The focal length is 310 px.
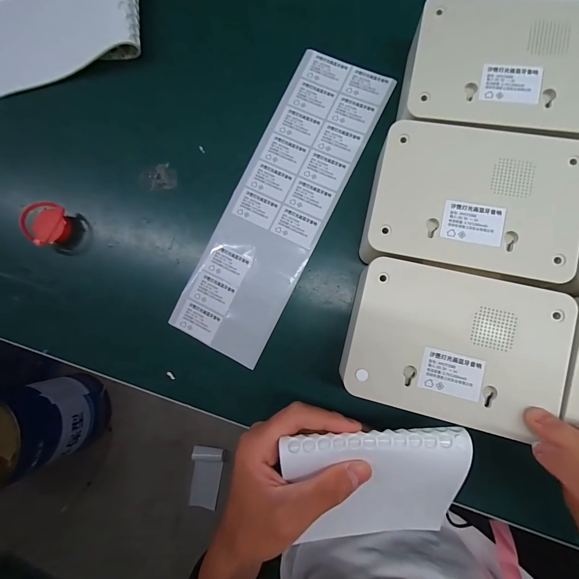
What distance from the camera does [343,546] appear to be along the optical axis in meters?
0.378

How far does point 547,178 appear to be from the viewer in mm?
215

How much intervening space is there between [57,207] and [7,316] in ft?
0.412

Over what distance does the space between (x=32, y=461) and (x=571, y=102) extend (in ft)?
3.757

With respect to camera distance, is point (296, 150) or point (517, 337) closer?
point (517, 337)

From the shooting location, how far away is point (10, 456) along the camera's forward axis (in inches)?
28.58

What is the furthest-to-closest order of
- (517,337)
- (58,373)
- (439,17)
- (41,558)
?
(58,373)
(41,558)
(439,17)
(517,337)

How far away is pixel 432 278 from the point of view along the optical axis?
21.9 cm

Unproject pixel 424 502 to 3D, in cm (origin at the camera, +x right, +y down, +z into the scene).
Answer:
(10.1, 15.9, 22.8)

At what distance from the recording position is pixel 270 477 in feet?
0.681

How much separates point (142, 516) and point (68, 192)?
3.695 ft

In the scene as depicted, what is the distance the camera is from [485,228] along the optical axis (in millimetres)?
217

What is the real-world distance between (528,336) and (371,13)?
1.086ft

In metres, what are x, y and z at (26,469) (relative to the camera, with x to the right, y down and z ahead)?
(-0.650, 0.446, 0.756)

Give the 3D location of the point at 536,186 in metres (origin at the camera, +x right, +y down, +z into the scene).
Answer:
(0.175, -0.073, 0.215)

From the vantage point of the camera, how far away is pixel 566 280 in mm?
207

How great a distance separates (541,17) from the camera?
224mm

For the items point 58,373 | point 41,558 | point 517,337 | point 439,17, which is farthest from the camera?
point 58,373

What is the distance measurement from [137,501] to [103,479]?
13.4cm

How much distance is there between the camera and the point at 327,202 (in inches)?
11.31

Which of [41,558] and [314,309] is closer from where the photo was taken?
[314,309]

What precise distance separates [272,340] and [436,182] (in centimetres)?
18.5
